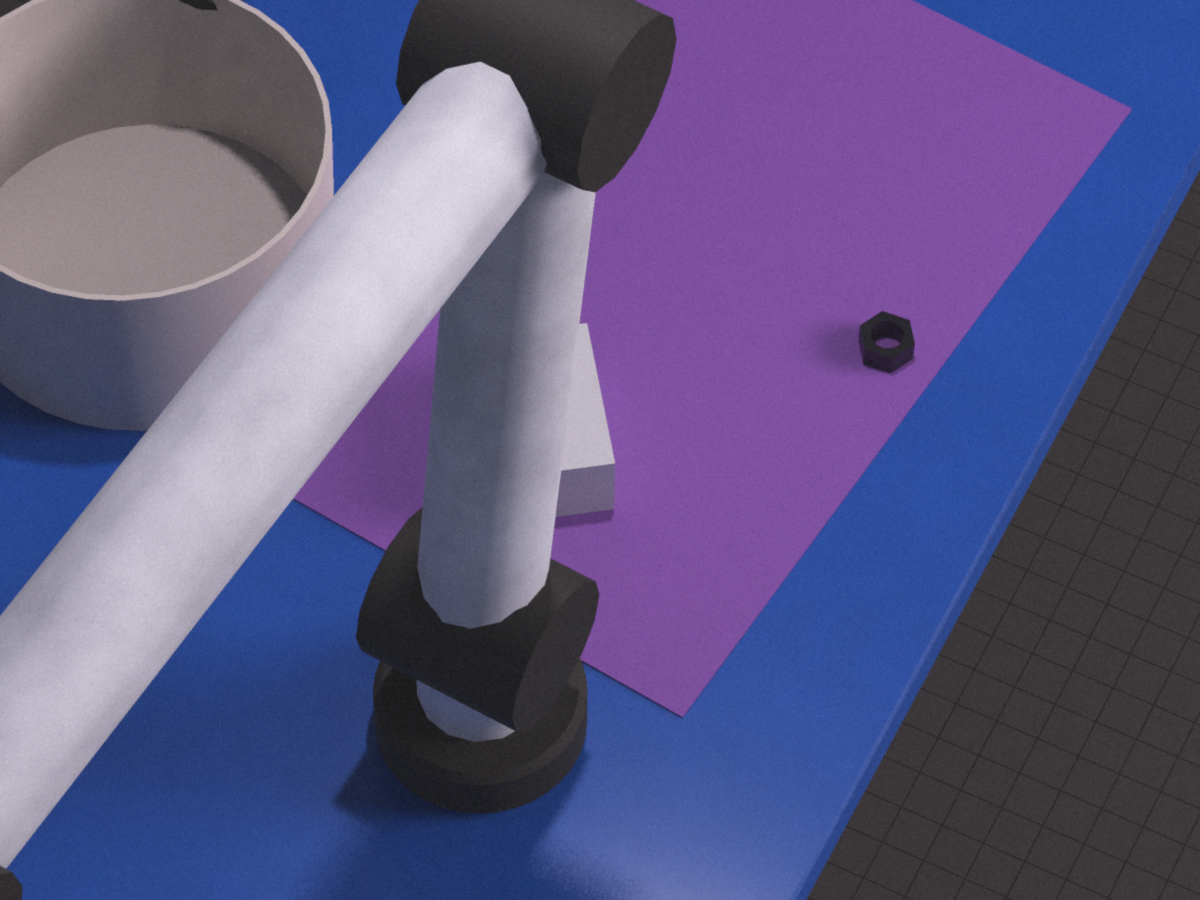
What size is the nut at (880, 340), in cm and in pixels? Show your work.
True size ≈ 2.9 cm
Edges: (859, 333), (913, 351)
Apparent size = √((913 − 859)² + (351 − 333)²) = 57 px
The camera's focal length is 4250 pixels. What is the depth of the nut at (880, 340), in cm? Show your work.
Distance from the camera = focal length × true size / apparent size = 4250 × 2.9 / 57 = 216.2 cm
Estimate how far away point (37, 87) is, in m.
2.169
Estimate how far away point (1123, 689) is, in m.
3.136
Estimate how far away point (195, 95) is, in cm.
219.7
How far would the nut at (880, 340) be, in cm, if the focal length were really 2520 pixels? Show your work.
Distance from the camera = focal length × true size / apparent size = 2520 × 2.9 / 57 = 128.2 cm
